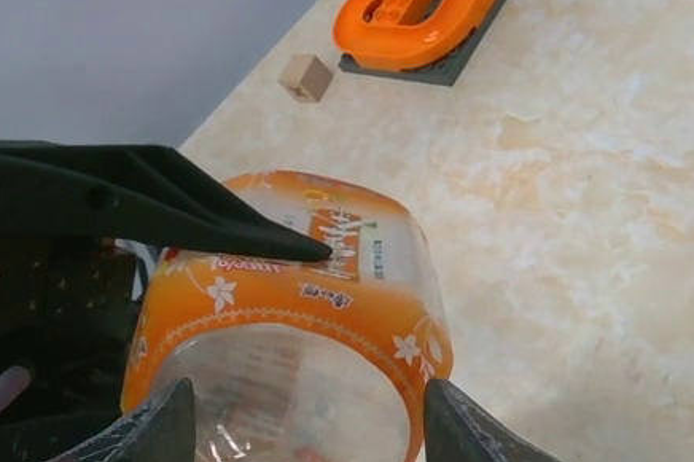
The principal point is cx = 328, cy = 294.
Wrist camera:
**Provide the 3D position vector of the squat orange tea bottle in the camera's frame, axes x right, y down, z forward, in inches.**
[-0.2, 0.5, 7.4]

